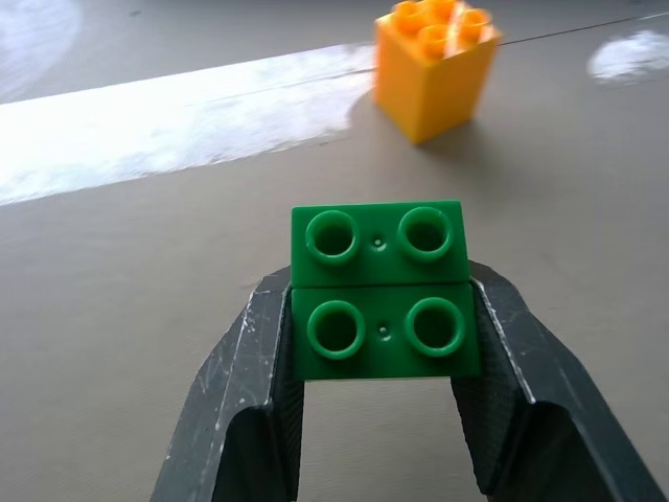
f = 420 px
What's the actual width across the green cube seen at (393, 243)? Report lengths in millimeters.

15 millimeters.

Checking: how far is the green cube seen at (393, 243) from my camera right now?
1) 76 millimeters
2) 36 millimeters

1)

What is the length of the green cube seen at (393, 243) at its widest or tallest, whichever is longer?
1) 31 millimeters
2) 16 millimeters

1)

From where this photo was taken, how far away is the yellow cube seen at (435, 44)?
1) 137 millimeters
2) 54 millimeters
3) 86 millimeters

1)

